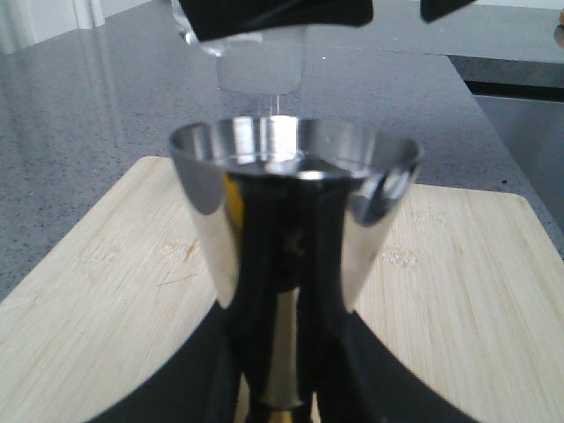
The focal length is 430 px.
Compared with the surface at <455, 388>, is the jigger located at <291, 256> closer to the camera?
yes

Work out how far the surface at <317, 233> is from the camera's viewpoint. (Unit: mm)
62

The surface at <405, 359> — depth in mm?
183

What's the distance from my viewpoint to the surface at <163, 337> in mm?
189

